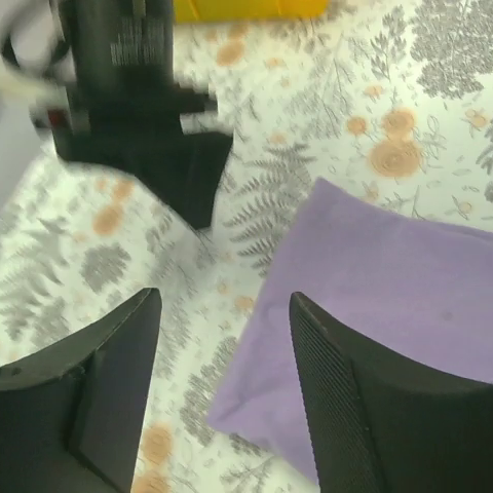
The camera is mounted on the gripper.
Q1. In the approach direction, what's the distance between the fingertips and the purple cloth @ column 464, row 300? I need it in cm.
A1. 8.4 cm.

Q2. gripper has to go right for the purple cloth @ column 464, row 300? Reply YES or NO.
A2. YES.

